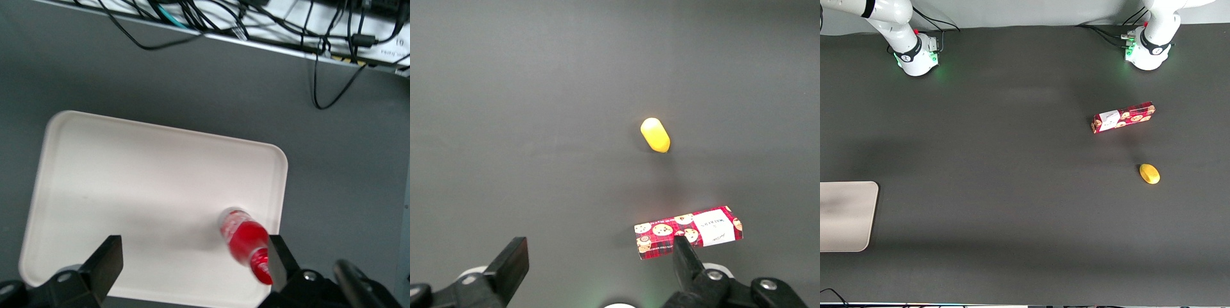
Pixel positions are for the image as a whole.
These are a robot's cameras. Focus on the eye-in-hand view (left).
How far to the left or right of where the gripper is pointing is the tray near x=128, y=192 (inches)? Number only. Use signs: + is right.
-4.5
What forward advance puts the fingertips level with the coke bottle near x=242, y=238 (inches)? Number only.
4.3
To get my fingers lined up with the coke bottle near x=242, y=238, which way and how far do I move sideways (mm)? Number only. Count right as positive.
47
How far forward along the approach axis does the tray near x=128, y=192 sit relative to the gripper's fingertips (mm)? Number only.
224
